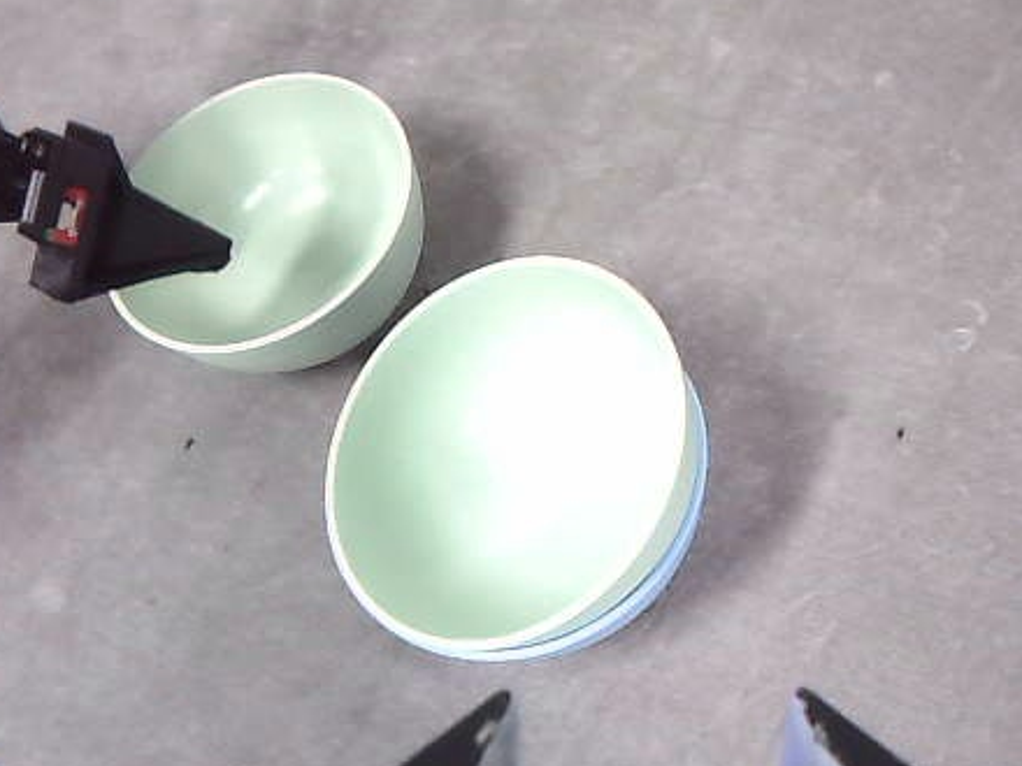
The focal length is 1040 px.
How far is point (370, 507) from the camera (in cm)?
37.1
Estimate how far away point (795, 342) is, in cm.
41.4
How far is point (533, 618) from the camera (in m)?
0.351
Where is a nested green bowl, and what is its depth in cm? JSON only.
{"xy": [509, 451], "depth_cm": 40.9}
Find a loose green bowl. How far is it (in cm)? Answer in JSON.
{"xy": [277, 221], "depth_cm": 48.0}
